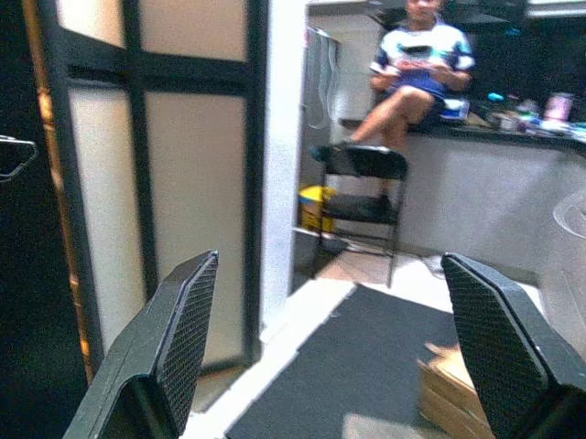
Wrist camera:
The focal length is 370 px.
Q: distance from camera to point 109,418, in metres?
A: 0.06 m.
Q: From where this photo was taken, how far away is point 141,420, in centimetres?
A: About 7 cm.
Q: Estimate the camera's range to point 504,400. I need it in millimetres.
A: The depth is 77 mm.
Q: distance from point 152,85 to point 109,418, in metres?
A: About 0.95 m apart.
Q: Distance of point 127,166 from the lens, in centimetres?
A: 88 cm or so.
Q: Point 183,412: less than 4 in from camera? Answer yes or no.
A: yes
